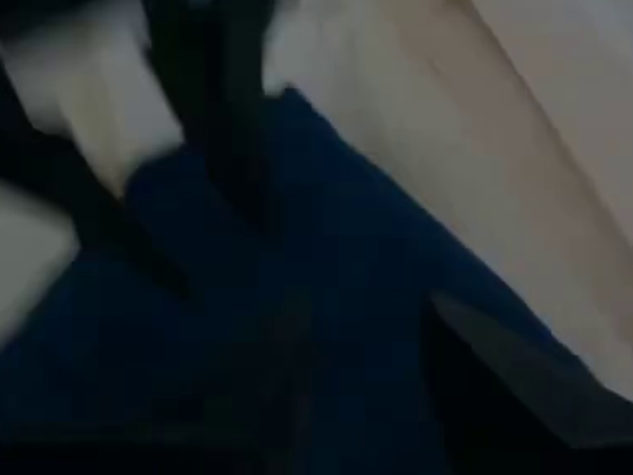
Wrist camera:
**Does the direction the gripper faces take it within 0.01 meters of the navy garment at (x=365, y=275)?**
no

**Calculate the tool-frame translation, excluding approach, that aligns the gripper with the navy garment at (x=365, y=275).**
0.6 centimeters to the right, 2.4 centimeters down

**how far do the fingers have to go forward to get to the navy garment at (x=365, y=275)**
~6.3 centimeters

